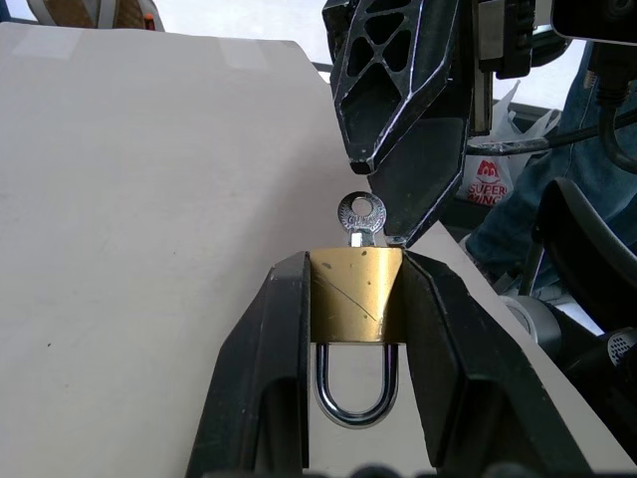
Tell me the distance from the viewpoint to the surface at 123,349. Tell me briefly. That's 19.0 cm.
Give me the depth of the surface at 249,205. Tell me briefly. Roughly 28.9 cm from the viewpoint.
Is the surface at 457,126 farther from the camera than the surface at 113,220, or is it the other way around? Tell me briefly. The surface at 113,220 sits farther back.
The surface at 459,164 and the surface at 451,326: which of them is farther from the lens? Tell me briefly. The surface at 459,164, by depth.
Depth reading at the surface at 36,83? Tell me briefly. Close to 38.2 cm.
